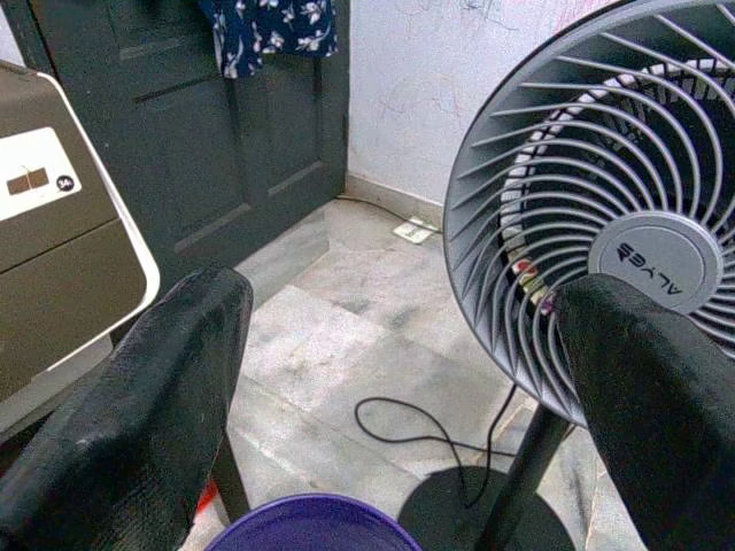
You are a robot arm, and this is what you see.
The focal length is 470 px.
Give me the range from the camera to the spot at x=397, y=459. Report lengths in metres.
0.87 m from the camera.
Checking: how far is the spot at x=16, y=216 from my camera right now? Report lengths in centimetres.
Roughly 33 cm.
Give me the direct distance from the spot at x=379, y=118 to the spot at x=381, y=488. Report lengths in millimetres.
My estimate is 988 mm.
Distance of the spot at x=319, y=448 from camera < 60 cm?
no
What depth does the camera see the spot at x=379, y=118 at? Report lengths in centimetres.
Approximately 135 cm.
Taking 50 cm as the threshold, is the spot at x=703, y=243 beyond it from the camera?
no
